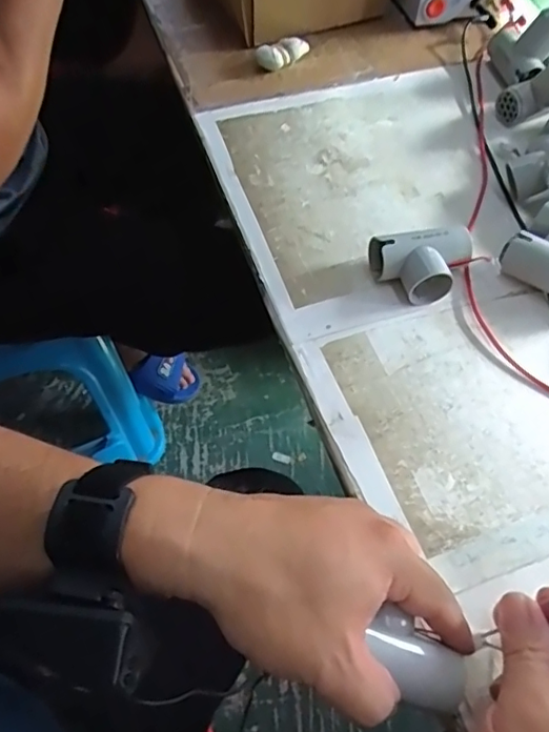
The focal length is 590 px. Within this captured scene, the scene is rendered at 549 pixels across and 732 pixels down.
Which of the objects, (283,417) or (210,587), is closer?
(210,587)

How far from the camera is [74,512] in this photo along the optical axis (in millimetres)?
258

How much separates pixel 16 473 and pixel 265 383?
3.364 ft

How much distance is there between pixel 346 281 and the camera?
1.538 ft

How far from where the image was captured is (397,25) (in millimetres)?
676

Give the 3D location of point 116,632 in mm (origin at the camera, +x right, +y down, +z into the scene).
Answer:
(-66, 111, 244)

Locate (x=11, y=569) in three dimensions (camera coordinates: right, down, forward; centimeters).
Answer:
(-12.1, 9.4, 27.0)

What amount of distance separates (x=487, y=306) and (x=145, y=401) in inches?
30.61

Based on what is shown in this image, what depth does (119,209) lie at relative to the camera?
0.85 meters

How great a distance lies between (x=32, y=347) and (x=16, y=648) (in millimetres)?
573

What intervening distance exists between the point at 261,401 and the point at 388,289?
2.717ft

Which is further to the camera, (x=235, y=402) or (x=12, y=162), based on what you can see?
(x=235, y=402)

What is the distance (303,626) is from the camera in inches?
9.46

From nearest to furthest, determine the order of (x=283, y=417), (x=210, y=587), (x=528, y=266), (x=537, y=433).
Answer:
(x=210, y=587) < (x=537, y=433) < (x=528, y=266) < (x=283, y=417)

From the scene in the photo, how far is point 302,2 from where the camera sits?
0.62 metres

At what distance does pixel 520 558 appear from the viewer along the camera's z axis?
348mm

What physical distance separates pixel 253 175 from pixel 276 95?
0.404ft

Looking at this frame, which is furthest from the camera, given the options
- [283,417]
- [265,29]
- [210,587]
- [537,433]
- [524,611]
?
[283,417]

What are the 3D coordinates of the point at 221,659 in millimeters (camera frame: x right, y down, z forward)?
(-46, 255, 509)

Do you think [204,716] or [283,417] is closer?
[204,716]

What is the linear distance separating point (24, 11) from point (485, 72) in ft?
1.53

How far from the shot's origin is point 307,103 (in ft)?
1.97

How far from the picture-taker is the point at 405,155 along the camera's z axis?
555 mm
